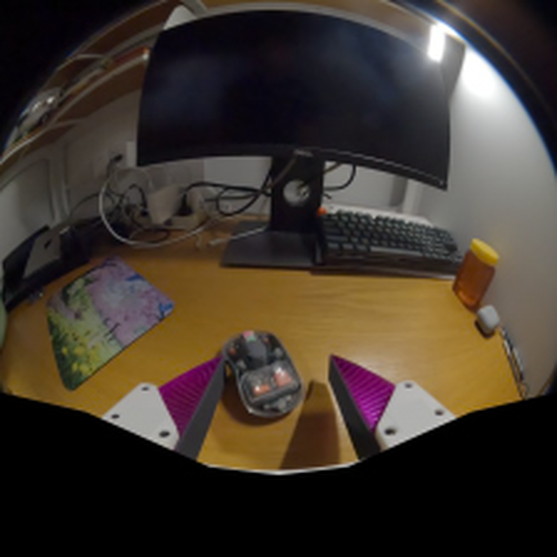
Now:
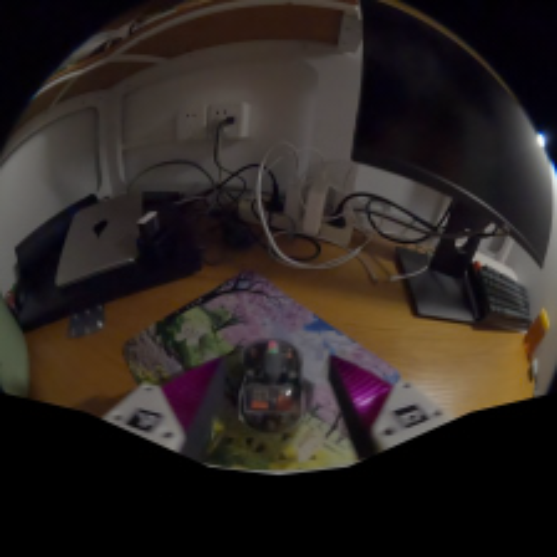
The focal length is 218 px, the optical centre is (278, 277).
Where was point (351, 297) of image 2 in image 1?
[170, 259]
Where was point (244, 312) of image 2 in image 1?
[101, 275]
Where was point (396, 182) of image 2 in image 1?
[246, 168]
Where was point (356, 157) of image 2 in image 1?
[139, 163]
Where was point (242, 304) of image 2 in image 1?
[102, 272]
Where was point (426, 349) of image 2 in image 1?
[218, 288]
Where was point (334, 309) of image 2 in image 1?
[151, 268]
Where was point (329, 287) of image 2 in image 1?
[157, 256]
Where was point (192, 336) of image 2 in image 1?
[73, 291]
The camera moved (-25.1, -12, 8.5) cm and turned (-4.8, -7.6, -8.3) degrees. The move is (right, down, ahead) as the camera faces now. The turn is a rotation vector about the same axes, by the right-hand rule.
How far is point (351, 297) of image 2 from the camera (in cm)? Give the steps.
In image 1: (170, 259)
Lens distortion: too large to triangulate
Estimated depth ≈ 30.6 cm
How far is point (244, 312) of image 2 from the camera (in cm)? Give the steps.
In image 1: (101, 275)
Lens distortion: too large to triangulate
Estimated depth ≈ 26.6 cm
